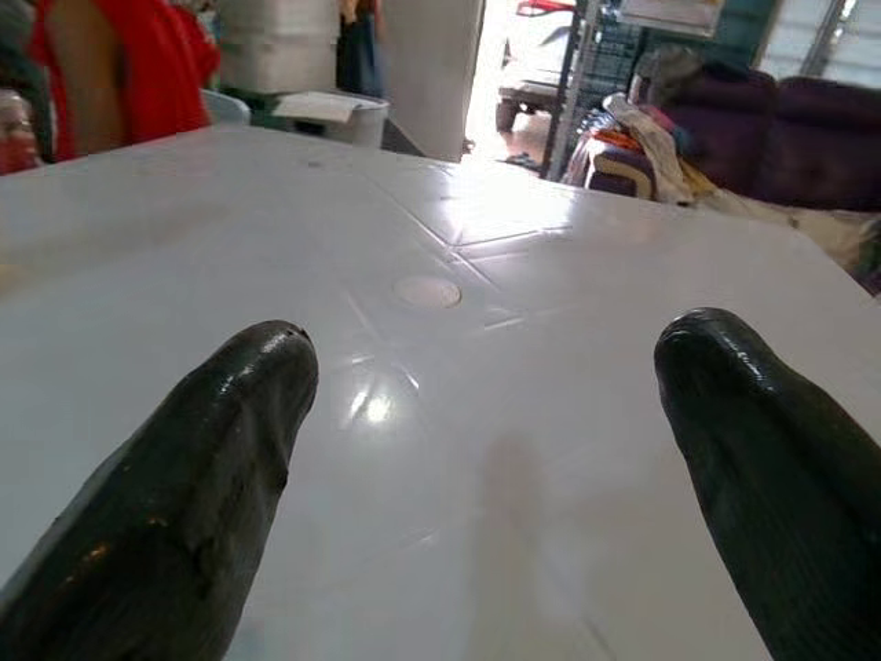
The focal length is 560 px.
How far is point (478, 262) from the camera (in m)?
0.439
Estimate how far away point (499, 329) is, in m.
0.346
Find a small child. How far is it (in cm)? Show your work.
Position in the image: (130, 62)
Endpoints: (51, 80), (211, 44)
Size in pixels = √((211 - 51)² + (80 - 44)²) = 164 px
True size ≈ 24.4 cm
Distance from the camera = focal length · true size / size in pixels = 560 · 24.4 / 164 = 83.3 cm
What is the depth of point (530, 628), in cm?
17.4
